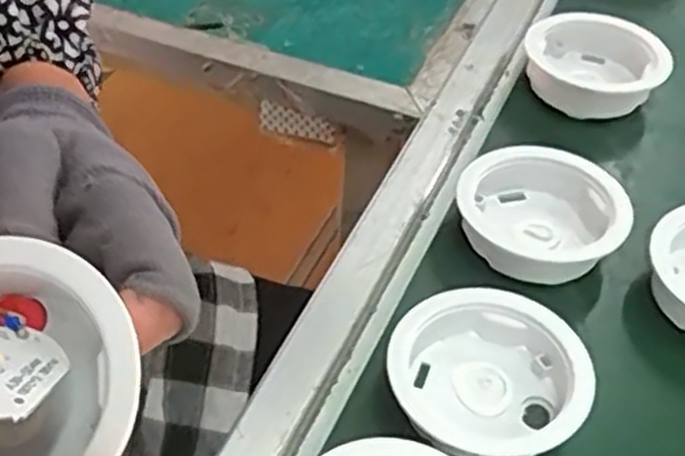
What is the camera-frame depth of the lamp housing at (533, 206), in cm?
36.3
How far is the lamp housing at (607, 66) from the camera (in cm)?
43.7
